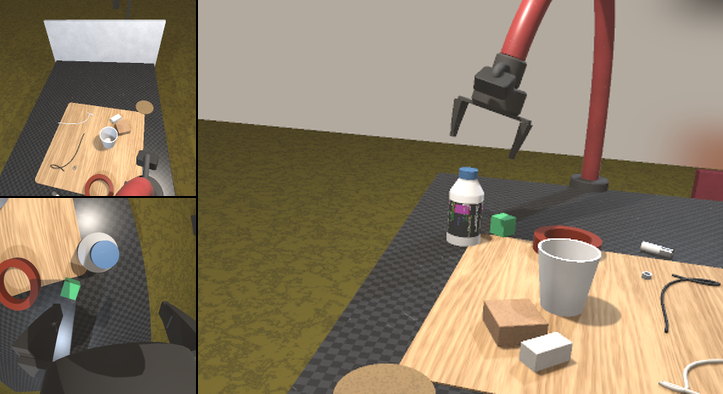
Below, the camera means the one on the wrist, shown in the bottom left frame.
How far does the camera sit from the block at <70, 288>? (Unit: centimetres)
22.0 centimetres
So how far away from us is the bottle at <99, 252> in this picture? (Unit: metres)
0.119 metres
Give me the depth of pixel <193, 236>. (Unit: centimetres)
93.9 centimetres
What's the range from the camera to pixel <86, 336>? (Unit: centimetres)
31.1 centimetres
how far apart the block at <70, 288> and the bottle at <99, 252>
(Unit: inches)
4.6 inches
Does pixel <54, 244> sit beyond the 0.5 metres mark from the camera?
no
